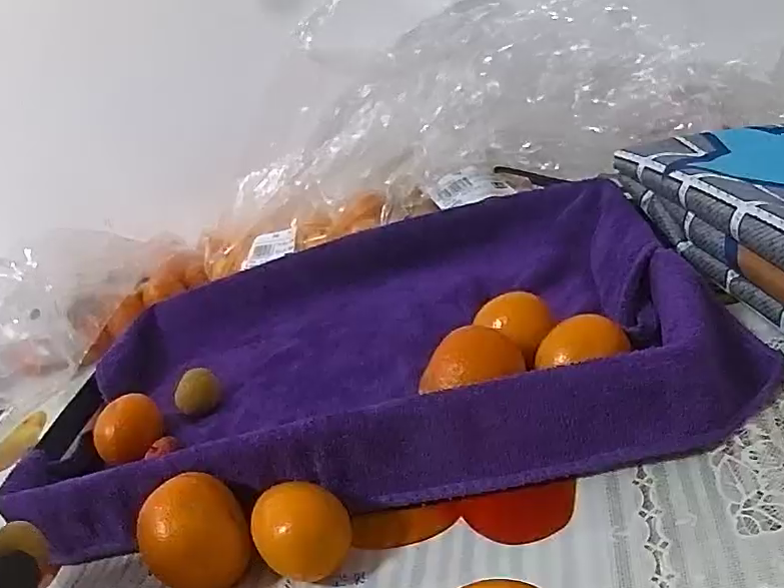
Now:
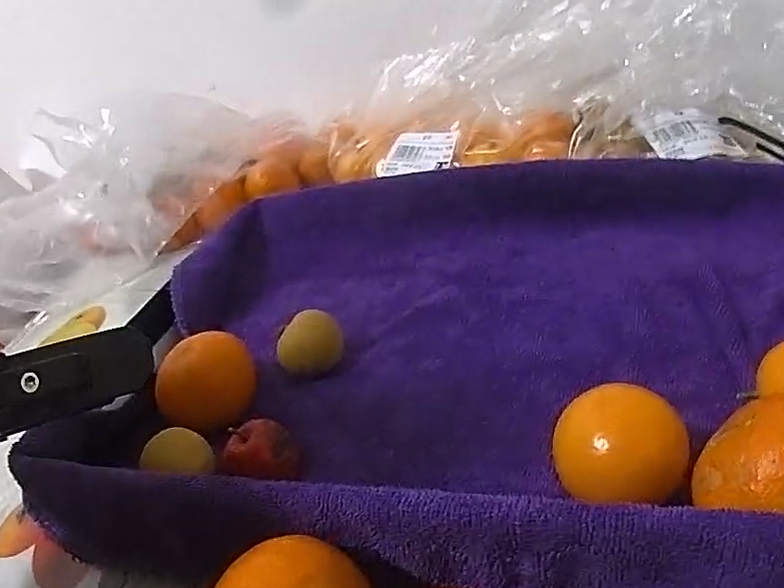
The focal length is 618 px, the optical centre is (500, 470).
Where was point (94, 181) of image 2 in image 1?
[25, 310]
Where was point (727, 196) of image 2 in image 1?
[489, 226]
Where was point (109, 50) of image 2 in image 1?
[16, 198]
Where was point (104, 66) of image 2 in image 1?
[13, 213]
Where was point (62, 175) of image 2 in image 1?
out of view
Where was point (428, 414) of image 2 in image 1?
[277, 417]
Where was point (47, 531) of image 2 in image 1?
hidden
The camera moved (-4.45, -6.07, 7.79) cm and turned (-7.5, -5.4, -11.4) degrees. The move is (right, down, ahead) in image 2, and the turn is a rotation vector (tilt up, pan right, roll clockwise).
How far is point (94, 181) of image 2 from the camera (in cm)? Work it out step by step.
In image 1: (25, 310)
Lens distortion: too large to triangulate
Estimated depth ~ 27.7 cm
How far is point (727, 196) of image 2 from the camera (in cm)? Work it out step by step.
In image 1: (489, 226)
Lens distortion: too large to triangulate
Estimated depth ~ 24.7 cm
